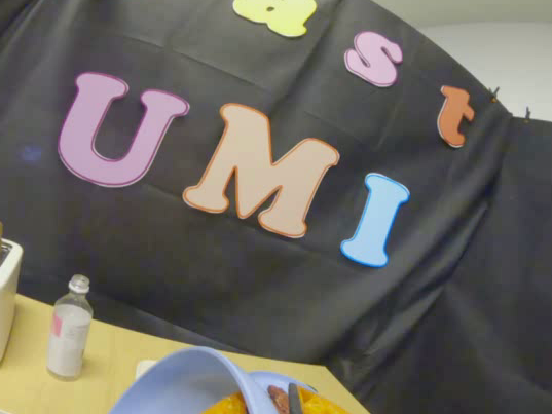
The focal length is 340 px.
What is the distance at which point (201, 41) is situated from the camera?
0.832 metres

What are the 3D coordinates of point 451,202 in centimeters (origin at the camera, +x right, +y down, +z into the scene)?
(63.1, -3.7, 110.0)

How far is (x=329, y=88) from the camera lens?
3.188 feet

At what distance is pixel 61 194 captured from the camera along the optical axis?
0.721 metres

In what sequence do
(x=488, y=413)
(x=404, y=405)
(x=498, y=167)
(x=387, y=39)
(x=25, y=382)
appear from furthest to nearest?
(x=498, y=167)
(x=387, y=39)
(x=404, y=405)
(x=488, y=413)
(x=25, y=382)

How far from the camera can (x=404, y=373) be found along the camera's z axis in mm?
996

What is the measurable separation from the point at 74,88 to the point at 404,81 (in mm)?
1050

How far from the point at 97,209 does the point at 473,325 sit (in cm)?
121.1

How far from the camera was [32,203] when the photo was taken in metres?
0.694

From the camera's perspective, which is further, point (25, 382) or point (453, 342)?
point (453, 342)

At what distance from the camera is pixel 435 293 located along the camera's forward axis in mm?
1070

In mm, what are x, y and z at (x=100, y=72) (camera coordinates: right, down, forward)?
(-457, -431, 741)

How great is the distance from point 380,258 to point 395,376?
0.519 meters

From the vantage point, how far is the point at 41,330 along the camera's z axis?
0.493 meters

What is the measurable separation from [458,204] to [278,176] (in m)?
0.687

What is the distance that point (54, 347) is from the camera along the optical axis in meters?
0.384

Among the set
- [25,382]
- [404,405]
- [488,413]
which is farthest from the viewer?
[404,405]

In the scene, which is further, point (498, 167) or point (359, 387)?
point (498, 167)

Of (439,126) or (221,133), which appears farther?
(439,126)

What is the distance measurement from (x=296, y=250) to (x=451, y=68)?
3.644 ft

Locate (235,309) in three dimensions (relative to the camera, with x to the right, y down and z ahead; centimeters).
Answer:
(-11.0, 31.7, 86.9)

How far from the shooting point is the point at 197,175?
0.838 metres

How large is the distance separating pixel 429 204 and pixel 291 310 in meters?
0.632
